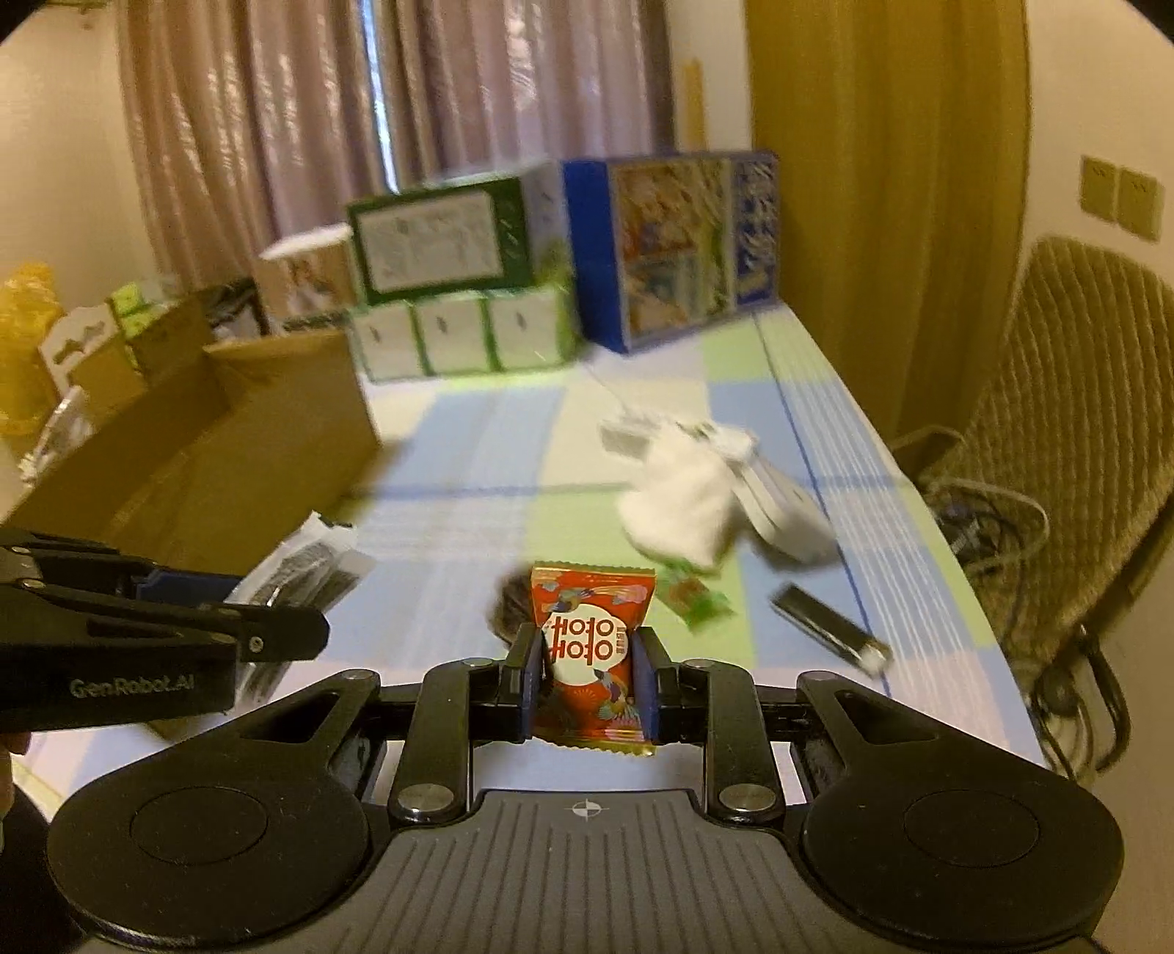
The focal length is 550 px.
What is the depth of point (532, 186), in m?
0.518
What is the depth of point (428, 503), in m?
0.444
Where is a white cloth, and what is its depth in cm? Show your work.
Position in the image: (679, 511)
Opposite edges: (654, 556), (713, 450)
Size in pixels = sqrt((713 - 654)**2 + (556 - 450)**2) = 121 px
Actual size ~ 8.5 cm
Depth = focal length * actual size / size in pixels = 550 * 8.5 / 121 = 38.6 cm
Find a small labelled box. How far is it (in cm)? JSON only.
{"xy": [454, 326], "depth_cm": 58.5}
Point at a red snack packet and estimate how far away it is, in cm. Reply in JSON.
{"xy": [588, 610], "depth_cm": 14.6}
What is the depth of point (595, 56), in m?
1.149
